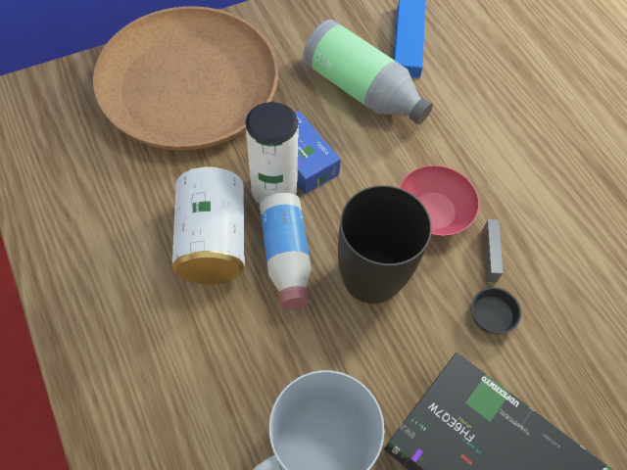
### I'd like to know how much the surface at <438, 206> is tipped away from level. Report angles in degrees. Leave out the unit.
0

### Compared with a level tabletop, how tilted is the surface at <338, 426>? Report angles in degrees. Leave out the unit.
0

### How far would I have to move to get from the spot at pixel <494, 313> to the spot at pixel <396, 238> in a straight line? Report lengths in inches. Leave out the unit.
5.2

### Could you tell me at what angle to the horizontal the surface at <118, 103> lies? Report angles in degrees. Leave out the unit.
26

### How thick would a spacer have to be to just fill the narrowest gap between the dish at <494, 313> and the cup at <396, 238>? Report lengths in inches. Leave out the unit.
2.9

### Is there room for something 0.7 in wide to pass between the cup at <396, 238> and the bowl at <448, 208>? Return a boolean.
True

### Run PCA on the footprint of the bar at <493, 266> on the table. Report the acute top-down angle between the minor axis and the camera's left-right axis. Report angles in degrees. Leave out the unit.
0

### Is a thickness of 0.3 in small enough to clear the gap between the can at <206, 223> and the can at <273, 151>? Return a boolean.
True

